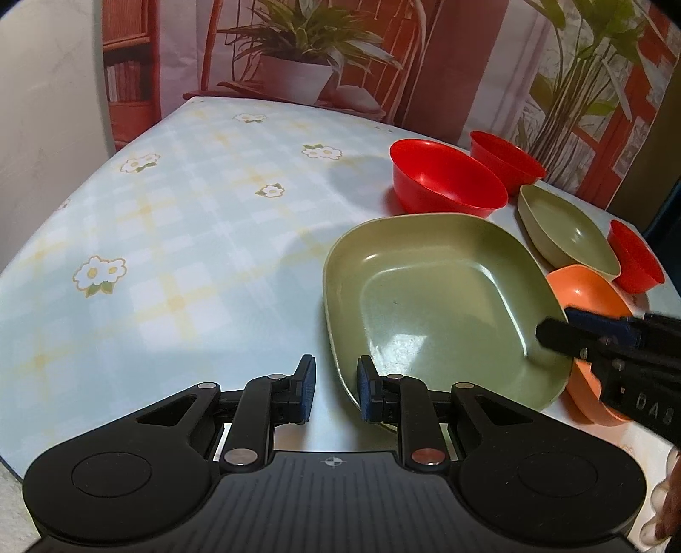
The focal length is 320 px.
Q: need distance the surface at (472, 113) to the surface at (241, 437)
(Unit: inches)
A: Approximately 23.2 in
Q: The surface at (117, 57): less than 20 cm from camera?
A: Nope
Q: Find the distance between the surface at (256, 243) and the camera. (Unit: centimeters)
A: Approximately 22.1 cm
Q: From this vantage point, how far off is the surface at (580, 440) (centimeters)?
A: Approximately 5.2 cm
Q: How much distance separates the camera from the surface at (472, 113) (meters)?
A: Approximately 0.469 m
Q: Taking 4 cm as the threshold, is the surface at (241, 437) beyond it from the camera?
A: Yep
